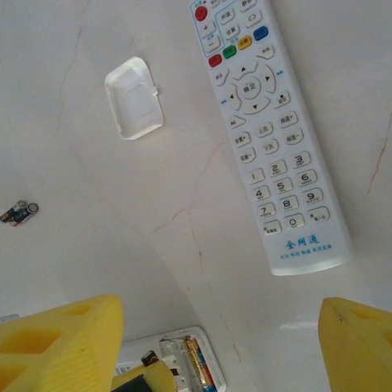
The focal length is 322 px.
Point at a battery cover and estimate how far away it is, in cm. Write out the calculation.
Location: (133, 108)
Edges: (122, 63), (145, 134)
Size in the image = √((145 − 122)² + (134 − 63)²) = 75 px
Actual size ≈ 5.9 cm
Depth = focal length × actual size ÷ size in the image = 322 × 5.9 ÷ 75 = 25.3 cm
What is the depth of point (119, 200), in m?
0.270
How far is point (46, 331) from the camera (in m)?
0.071
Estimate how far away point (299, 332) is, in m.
0.208
